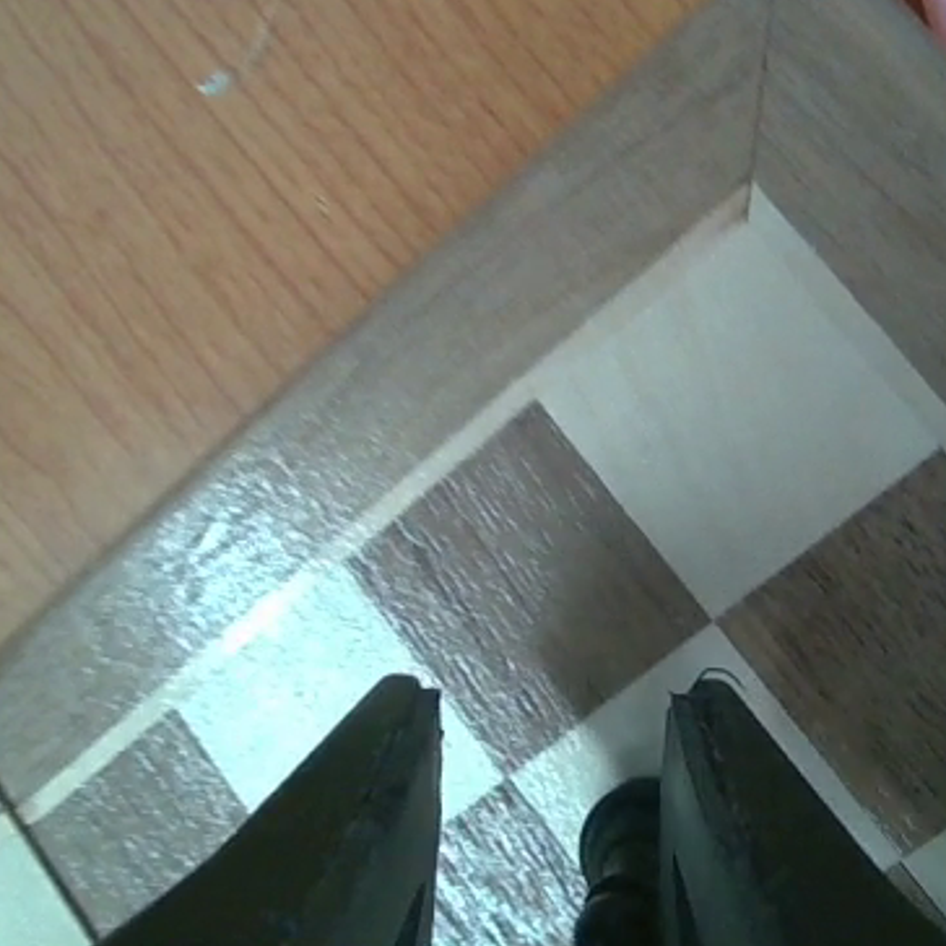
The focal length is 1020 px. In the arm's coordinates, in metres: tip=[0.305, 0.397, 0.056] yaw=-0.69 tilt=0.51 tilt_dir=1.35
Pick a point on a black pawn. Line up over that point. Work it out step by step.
Black pawn: at (619, 934)
Spot straight below the gripper: (598, 686)
Error right in the image: about 0.006 m
Error up in the image: about -0.016 m
Image right, in the arm's axes = (cos(yaw), sin(yaw)) = (cos(-0.69), sin(-0.69)) = (0.771, -0.637)
Image up, in the arm's axes = (-sin(yaw), cos(yaw)) = (0.637, 0.771)
Move = error right * image right + error up * image up = 0.006 * (0.771, -0.637) + (-0.016) * (0.637, 0.771) = (-0.006, -0.016) m
Target = tip + move = (0.305, 0.397) + (-0.006, -0.016) = (0.299, 0.381) m
Distance to move = sqrt((-0.006)^2 + (-0.016)^2) = 0.017 m
Already lined up (within 0.02 m)? 0.017 < 0.02, so yes
